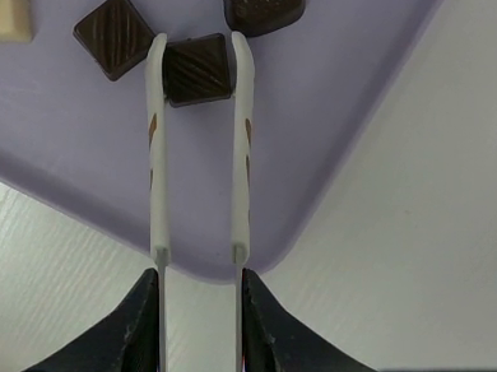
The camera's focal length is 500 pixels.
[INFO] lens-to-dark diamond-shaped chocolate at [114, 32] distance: 0.20 meters
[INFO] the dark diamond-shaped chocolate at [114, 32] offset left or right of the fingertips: left by 0.03 meters
